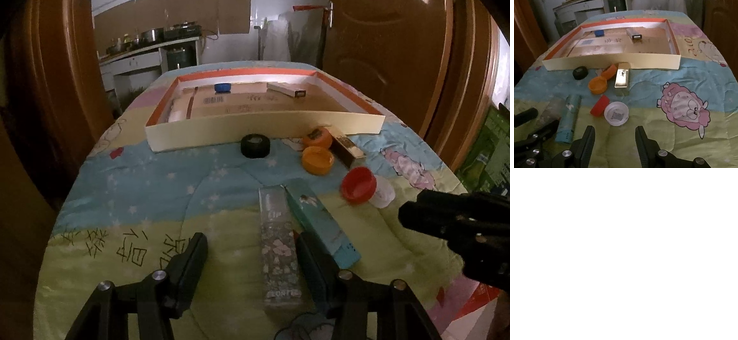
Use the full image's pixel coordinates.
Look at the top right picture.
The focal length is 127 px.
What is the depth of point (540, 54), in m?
0.367
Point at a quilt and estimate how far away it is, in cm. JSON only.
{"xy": [686, 108], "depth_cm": 15.2}
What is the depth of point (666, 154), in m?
0.072
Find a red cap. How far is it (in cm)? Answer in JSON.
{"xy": [600, 105], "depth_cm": 15.4}
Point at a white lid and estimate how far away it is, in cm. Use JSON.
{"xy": [616, 113], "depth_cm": 15.9}
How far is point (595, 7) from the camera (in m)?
1.457
